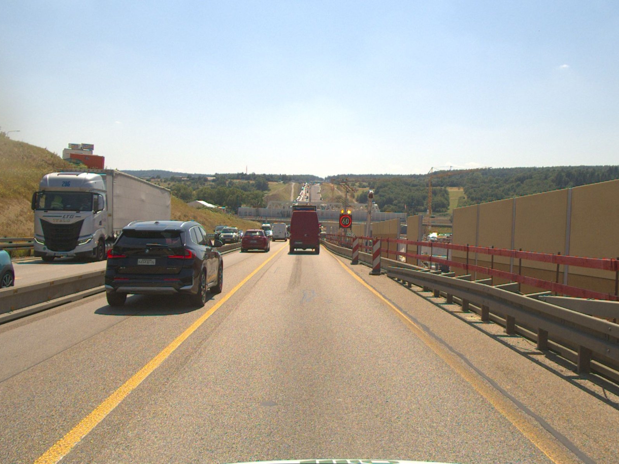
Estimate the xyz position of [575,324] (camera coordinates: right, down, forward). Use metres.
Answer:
(2.86, 0.95, 6.68)

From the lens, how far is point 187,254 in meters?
11.1

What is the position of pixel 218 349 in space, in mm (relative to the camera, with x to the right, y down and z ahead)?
(-1164, 1426, 7975)

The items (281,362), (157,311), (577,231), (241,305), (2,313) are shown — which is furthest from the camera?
(577,231)

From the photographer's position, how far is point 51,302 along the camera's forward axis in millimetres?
11641

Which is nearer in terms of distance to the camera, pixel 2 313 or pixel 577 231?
pixel 2 313

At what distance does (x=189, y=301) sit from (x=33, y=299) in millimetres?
2688

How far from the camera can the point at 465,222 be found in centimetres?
3127

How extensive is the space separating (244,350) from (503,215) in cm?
1971

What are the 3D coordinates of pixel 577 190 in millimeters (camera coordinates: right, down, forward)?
(8005, -1199, 18599)

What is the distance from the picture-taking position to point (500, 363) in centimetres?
729

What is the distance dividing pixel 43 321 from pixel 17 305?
2.31 feet

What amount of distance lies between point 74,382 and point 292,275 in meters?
14.6

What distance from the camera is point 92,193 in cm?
2729

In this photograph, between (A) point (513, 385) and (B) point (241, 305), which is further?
(B) point (241, 305)

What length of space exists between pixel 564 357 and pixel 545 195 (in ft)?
47.8

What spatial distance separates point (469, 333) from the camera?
9385mm

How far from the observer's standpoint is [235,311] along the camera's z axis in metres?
11.6

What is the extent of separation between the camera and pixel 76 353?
769 cm

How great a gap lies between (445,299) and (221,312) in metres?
5.36

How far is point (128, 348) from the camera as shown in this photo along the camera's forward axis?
791 cm

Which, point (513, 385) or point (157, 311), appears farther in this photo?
point (157, 311)

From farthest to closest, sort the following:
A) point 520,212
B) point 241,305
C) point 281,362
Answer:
point 520,212
point 241,305
point 281,362
